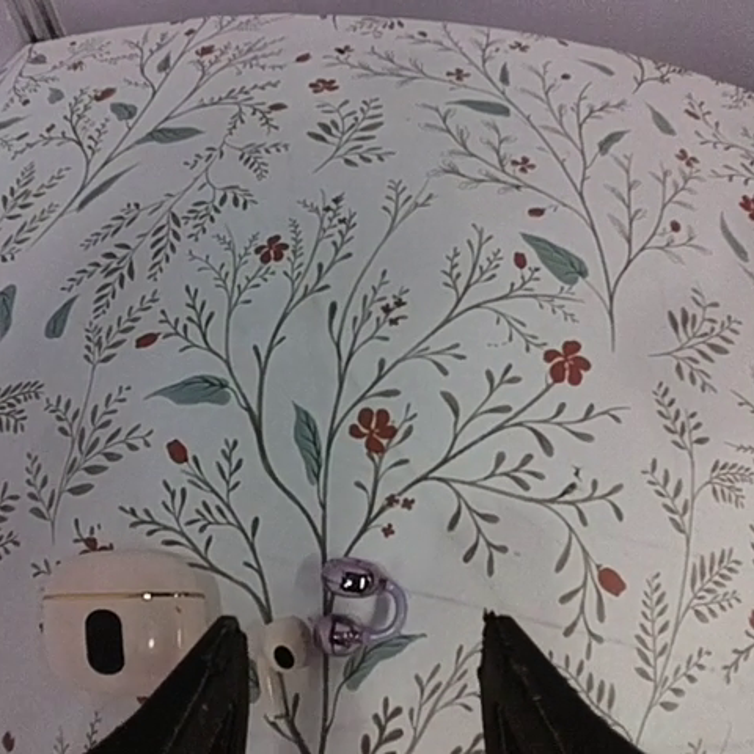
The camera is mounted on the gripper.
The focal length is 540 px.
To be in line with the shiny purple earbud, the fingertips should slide 0.5 centimetres to the left.
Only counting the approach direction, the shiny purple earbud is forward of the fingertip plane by 4.4 centimetres.
